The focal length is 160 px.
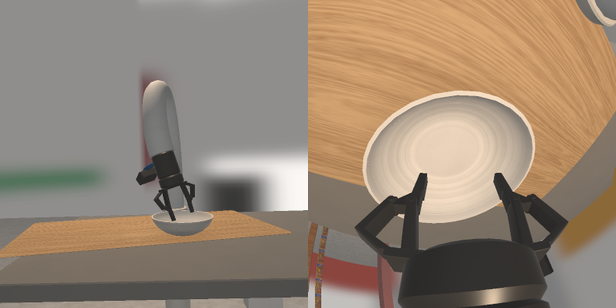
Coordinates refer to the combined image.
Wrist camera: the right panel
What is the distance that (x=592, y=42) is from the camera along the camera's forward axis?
11.6cm

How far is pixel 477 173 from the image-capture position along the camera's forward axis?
0.642 feet

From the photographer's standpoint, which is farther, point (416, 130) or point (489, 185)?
point (489, 185)

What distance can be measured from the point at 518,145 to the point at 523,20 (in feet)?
0.396

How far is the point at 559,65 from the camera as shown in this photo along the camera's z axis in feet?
0.439

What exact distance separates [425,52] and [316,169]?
0.593ft

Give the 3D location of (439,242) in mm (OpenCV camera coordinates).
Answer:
(-53, 210, 341)

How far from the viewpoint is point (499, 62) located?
0.123 metres

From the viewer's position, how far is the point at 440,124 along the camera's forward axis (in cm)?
14.5

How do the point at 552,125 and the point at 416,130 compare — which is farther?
the point at 552,125

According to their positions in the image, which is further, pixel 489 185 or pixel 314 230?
pixel 314 230

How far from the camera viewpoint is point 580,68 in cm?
13.8

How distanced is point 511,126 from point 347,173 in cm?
18.8

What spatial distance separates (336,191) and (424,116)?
0.169 metres

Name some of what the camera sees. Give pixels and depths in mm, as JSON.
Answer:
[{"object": "bowl", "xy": [450, 153], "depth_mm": 170}]

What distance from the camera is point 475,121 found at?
150 mm

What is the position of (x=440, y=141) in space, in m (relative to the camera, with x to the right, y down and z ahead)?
(-0.021, -0.013, 0.157)

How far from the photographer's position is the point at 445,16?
90mm
